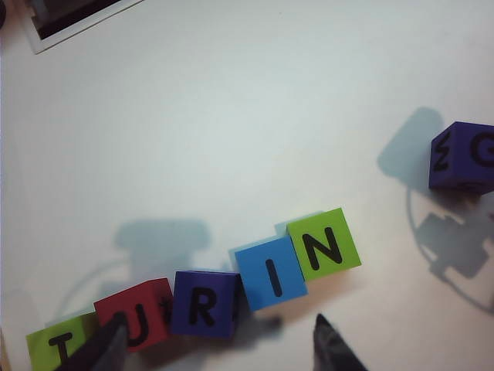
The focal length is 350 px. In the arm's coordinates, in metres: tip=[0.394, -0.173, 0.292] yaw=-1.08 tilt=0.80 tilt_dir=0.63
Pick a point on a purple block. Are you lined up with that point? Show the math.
Purple block: at (206, 295)
Going straight down, the gripper lands at: (272, 301)
Offset right in the image: about -0.055 m
Offset up in the image: about 0.003 m
Image right, in the arm's axes = (cos(yaw), sin(yaw)) = (cos(-1.08), sin(-1.08)) = (0.471, -0.882)
Image up, in the arm's axes = (-sin(yaw), cos(yaw)) = (0.882, 0.471)
Move = offset right * image right + offset up * image up = -0.055 * (0.471, -0.882) + 0.003 * (0.882, 0.471) = (-0.023, 0.050) m
Goal = tip + move = (0.394, -0.173) + (-0.023, 0.050) = (0.371, -0.123) m
Length of the move = sqrt((-0.023)^2 + 0.050^2) = 0.055 m
Lined up (within 0.02 m)? 0.055 >= 0.02, so no
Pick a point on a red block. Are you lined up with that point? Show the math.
Red block: at (144, 303)
Going straight down, the gripper lands at: (272, 301)
Offset right in the image: about -0.098 m
Offset up in the image: about -0.003 m
Image right, in the arm's axes = (cos(yaw), sin(yaw)) = (cos(-1.08), sin(-1.08)) = (0.471, -0.882)
Image up, in the arm's axes = (-sin(yaw), cos(yaw)) = (0.882, 0.471)
Move = offset right * image right + offset up * image up = -0.098 * (0.471, -0.882) + (-0.003) * (0.882, 0.471) = (-0.049, 0.085) m
Goal = tip + move = (0.394, -0.173) + (-0.049, 0.085) = (0.345, -0.088) m
Length of the move = sqrt((-0.049)^2 + 0.085^2) = 0.098 m
Lined up (within 0.02 m)? 0.098 >= 0.02, so no
